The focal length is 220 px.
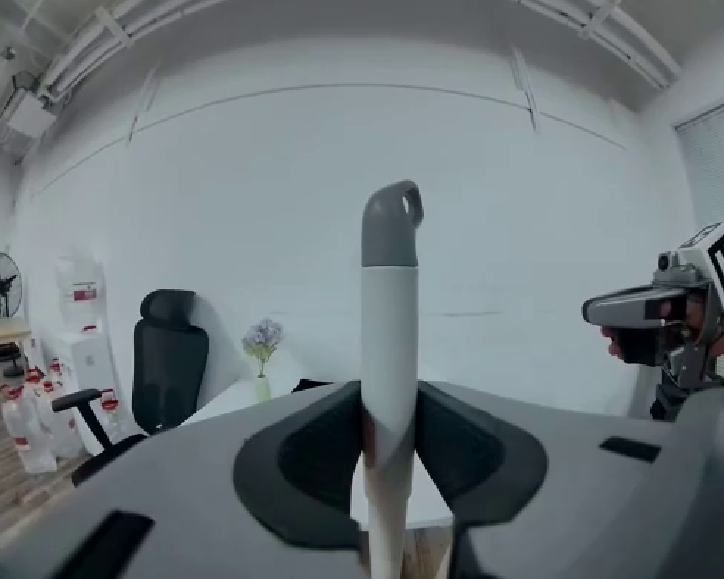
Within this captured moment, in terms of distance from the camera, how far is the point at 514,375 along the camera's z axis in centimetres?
87.3

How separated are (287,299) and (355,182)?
0.561 meters

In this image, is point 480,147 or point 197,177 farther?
point 197,177

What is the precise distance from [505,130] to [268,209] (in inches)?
46.85

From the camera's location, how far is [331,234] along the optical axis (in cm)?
88.6

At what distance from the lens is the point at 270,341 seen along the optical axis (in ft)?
2.406

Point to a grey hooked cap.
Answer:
(390, 232)

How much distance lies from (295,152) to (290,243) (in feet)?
1.362

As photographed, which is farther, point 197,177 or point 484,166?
point 197,177

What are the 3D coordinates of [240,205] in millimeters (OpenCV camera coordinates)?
(-552, -370, 905)

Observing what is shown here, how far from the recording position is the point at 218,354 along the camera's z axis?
956 mm

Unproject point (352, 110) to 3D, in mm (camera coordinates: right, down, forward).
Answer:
(-63, -816, 839)

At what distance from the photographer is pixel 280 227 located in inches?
35.37

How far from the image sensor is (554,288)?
0.833m

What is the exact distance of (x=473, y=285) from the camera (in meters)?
0.861

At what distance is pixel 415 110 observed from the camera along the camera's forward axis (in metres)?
0.819

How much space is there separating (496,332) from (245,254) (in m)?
1.154
